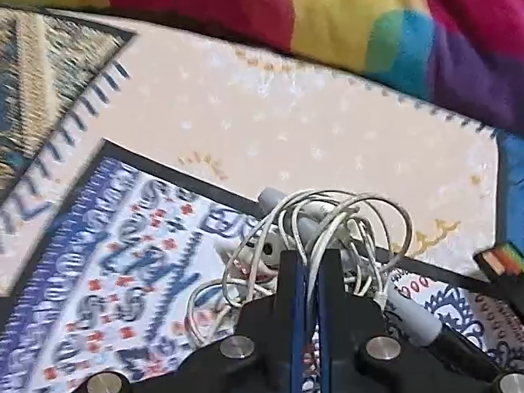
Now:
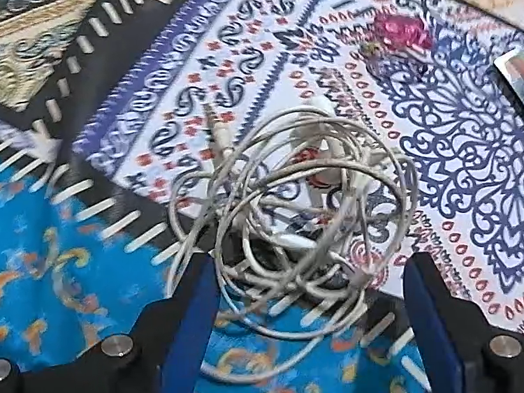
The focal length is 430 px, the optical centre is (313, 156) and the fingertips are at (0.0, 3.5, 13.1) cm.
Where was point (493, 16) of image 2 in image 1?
[421, 264]
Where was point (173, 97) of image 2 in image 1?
out of view
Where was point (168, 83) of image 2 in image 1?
out of view
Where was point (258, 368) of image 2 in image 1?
out of view
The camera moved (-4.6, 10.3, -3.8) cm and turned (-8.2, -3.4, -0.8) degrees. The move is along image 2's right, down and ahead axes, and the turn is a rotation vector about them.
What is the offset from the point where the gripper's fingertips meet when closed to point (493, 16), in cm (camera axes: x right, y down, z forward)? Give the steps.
Same point in image 1: (421, 264)
Lens distortion: too large to triangulate
Estimated depth ≈ 22.0 cm
Right of the camera ≈ 10.3 cm
Down from the camera ≈ -8.0 cm
Offset = (right, down, depth) - fingertips = (10.3, -8.0, 22.0) - (0.0, 3.5, 13.1) = (10.3, -11.5, 8.9) cm
Between the fingers? no
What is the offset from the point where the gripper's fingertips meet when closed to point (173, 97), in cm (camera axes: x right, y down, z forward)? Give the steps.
Same point in image 1: out of view, so can't triangulate
Estimated depth ≈ 15.5 cm
Right of the camera ≈ -5.3 cm
Down from the camera ≈ -2.2 cm
Offset = (right, down, depth) - fingertips = (-5.3, -2.2, 15.5) - (0.0, 3.5, 13.1) = (-5.3, -5.7, 2.4) cm
Between the fingers? no
